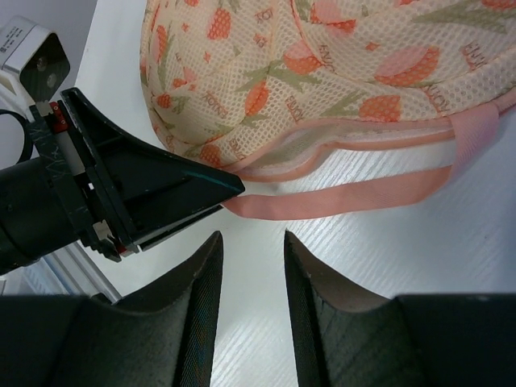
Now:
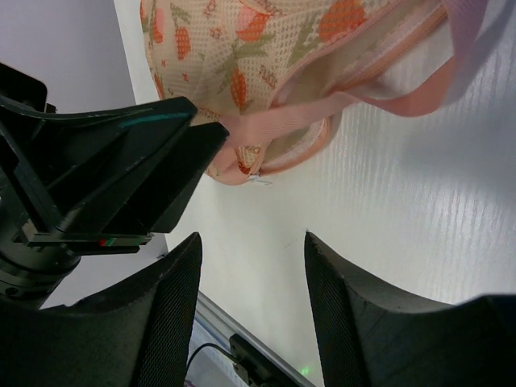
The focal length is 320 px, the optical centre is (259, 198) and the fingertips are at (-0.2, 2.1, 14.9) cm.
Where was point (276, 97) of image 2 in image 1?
[294, 130]
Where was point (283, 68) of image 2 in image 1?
[316, 114]
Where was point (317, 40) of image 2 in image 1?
[355, 112]
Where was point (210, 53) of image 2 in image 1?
[247, 55]
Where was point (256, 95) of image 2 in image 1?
[273, 116]
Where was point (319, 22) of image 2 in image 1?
[364, 101]
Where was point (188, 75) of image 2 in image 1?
[211, 57]
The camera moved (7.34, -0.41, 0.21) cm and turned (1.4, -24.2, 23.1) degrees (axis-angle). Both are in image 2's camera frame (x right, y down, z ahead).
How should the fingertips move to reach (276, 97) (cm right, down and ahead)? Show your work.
Same point in image 1: (294, 130)
Lens distortion: small
Without the rotation = (294, 130) rotated by (-1.4, 24.2, -23.1) degrees = (408, 91)
Shift in x = 408 - 276 = 132 px
Pixels from centre = 408 - 259 = 149 px
Depth = (focal length * move right - pixels from centre * move ahead) / shift = (320 * 7.34 - 149 * 0.21) / 132 = (2348.8 - 31.29) / 132 = 2317.51 / 132 = 17.6 cm
Right of the camera = (x - centre x) * depth / focal length = (276 - 259) * 17.6 / 320 = 0.9 cm
Down from the camera = (y - centre y) * depth / focal length = (97 - 198) * 17.6 / 320 = -5.6 cm
Offset = (right, down, depth) - fingertips = (0.9, -5.6, 17.6) - (-0.2, 2.1, 14.9) = (1.1, -7.7, 2.7) cm
Between the fingers? no
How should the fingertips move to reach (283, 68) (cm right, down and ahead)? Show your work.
Same point in image 1: (316, 114)
Lens distortion: small
Without the rotation = (316, 114) rotated by (-1.4, 24.2, -23.1) degrees = (426, 62)
Shift in x = 426 - 283 = 143 px
Pixels from centre = 426 - 259 = 167 px
Depth = (focal length * move right - pixels from centre * move ahead) / shift = (320 * 7.34 - 167 * 0.21) / 143 = (2348.8 - 35.07) / 143 = 2313.73 / 143 = 16.2 cm
Right of the camera = (x - centre x) * depth / focal length = (283 - 259) * 16.2 / 320 = 1.2 cm
Down from the camera = (y - centre y) * depth / focal length = (68 - 198) * 16.2 / 320 = -6.6 cm
Offset = (right, down, depth) - fingertips = (1.2, -6.6, 16.2) - (-0.2, 2.1, 14.9) = (1.4, -8.7, 1.3) cm
Between the fingers? no
